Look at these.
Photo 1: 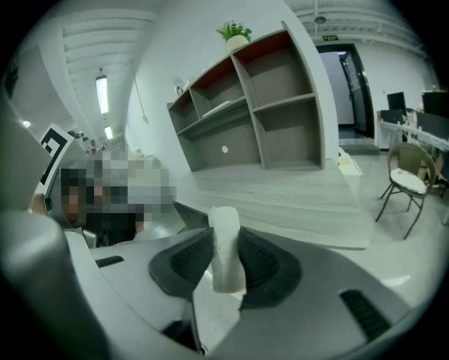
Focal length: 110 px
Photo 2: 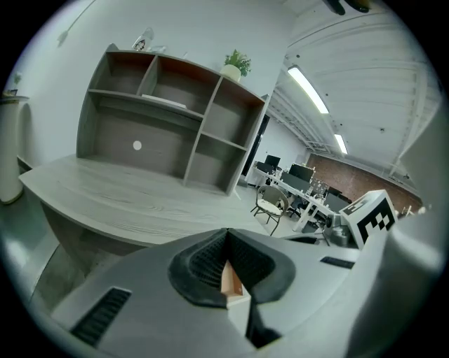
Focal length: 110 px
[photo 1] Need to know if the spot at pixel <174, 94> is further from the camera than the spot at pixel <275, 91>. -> Yes.
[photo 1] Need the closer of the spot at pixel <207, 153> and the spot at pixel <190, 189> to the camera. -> The spot at pixel <190, 189>.
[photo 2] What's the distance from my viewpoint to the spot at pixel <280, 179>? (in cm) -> 235 centimetres.
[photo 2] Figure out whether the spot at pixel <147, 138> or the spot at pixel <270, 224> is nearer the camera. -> The spot at pixel <147, 138>.
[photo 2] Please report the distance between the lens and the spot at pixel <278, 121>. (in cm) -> 290 centimetres.
